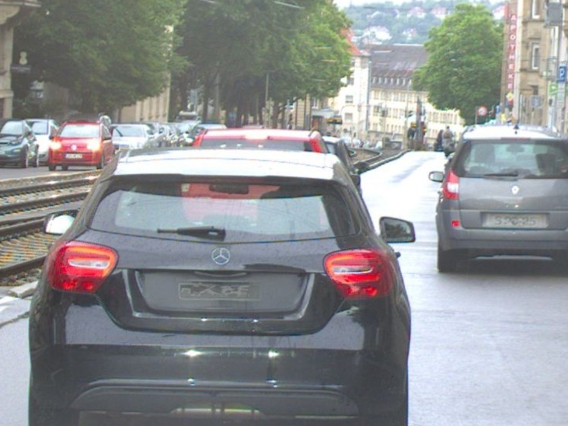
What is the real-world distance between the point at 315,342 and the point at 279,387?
0.26 m

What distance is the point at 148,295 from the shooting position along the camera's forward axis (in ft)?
38.1

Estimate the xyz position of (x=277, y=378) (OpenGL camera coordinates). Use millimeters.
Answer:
(-26, -714, -11635)

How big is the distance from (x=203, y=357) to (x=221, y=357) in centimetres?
9

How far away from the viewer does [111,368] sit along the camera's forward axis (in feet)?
38.2

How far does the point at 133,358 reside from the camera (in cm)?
1165

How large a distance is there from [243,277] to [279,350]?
14.0 inches

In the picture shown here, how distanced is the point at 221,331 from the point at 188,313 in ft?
0.55

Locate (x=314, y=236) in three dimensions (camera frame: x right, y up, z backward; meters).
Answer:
(0.13, -0.11, -11.72)

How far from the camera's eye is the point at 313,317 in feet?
38.2

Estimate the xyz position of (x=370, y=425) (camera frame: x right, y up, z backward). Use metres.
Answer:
(0.38, -0.92, -11.65)

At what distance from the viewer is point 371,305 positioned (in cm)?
1177

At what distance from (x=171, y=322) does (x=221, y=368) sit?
0.32 metres

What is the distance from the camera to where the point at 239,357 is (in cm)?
1165

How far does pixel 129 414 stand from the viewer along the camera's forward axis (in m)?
11.6

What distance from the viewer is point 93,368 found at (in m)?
11.7

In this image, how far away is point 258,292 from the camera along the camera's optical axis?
11.7 m

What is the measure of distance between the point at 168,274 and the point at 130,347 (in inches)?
14.1
